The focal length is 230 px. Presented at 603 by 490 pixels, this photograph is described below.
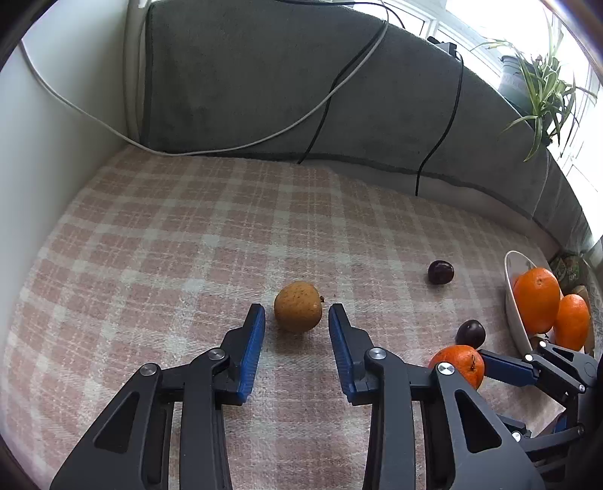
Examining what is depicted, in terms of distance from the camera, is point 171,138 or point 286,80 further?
point 171,138

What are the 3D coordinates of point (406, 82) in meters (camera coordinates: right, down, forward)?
(0.120, -0.184, 0.183)

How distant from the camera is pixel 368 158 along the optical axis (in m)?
0.26

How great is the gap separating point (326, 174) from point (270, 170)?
0.06 m

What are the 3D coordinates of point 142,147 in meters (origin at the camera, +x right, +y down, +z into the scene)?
(-0.184, -0.122, 0.210)

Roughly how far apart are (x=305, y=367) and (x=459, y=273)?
0.18 metres

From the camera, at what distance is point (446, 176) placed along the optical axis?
0.27 meters

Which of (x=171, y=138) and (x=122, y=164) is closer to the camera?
(x=122, y=164)

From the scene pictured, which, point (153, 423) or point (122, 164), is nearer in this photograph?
point (153, 423)

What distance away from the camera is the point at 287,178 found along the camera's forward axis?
0.22m

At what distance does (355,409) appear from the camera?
10.3 cm

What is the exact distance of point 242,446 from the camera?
0.258 feet

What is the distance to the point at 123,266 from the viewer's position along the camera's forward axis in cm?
12.5

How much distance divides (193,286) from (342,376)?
10.0cm

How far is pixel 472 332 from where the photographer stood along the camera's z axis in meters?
0.13

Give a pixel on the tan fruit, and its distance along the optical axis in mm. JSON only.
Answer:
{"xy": [298, 306], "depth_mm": 115}

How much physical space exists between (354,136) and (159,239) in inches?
8.96

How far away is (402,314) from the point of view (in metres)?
0.15
